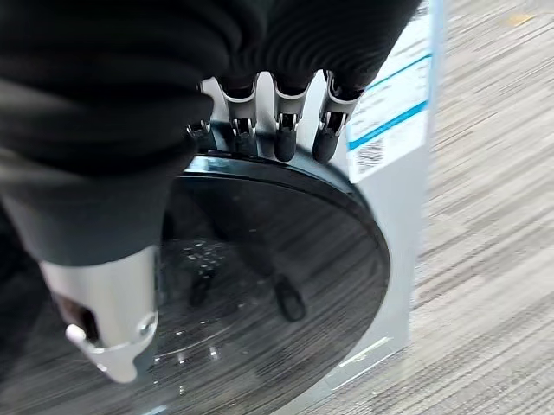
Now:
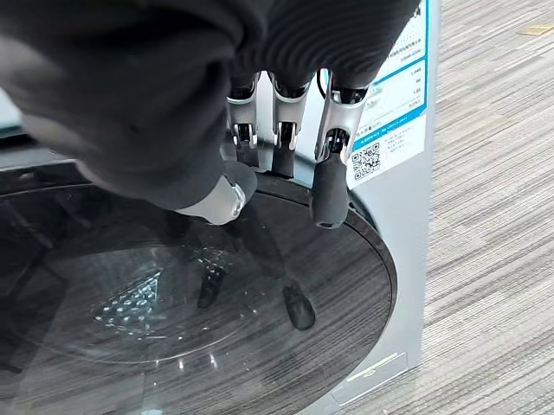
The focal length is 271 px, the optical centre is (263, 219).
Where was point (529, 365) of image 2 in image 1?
[506, 343]
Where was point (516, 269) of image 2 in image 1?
[494, 254]
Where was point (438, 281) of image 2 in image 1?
[422, 267]
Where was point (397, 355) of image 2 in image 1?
[386, 339]
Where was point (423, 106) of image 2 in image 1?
[425, 103]
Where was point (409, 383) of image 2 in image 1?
[396, 365]
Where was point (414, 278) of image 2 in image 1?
[405, 266]
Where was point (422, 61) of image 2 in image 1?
[426, 60]
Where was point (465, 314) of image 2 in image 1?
[447, 297]
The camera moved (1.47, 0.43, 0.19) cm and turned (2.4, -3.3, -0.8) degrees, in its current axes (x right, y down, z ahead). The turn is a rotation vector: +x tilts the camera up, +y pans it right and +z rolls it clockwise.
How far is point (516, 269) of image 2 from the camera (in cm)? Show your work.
In image 1: (494, 254)
Lens distortion: small
Corrected for the turn = (494, 254) rotated by (-2.4, 3.3, 0.8) degrees = (523, 271)
Shift in x = 523 - 516 = 7 px, too small to triangulate
Estimated depth ~ 55.6 cm
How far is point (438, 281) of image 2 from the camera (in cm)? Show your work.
In image 1: (422, 267)
Lens distortion: small
Corrected for the turn = (422, 267) rotated by (-2.4, 3.3, 0.8) degrees = (444, 283)
Shift in x = 444 - 438 = 6 px, too small to triangulate
Estimated depth ~ 59.3 cm
